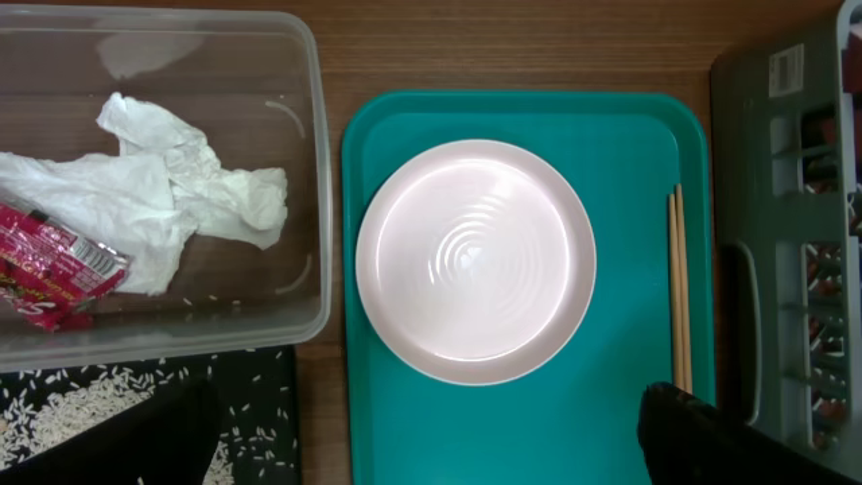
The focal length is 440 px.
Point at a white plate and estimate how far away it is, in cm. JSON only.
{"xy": [477, 244], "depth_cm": 34.8}
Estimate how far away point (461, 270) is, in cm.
34.6
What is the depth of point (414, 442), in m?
0.345
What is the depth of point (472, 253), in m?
0.348
